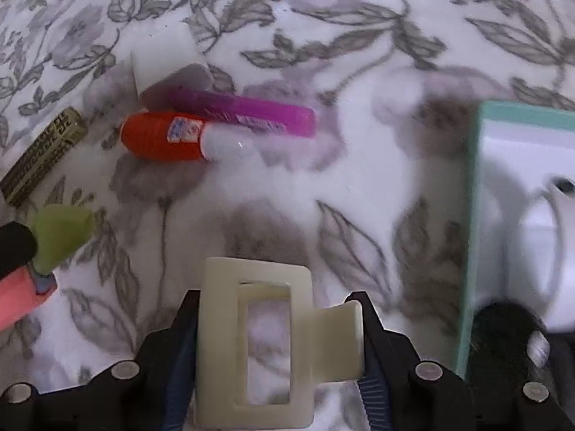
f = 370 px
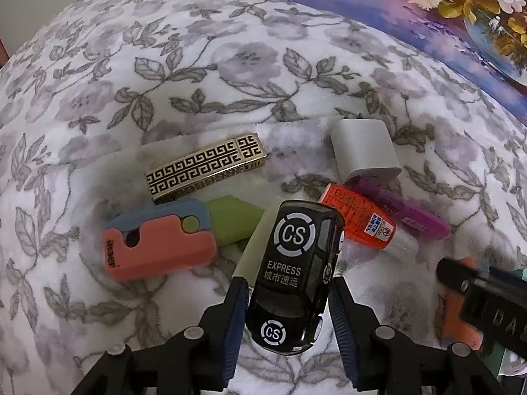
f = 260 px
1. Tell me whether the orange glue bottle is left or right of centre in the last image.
right
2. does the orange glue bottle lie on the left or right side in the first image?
left
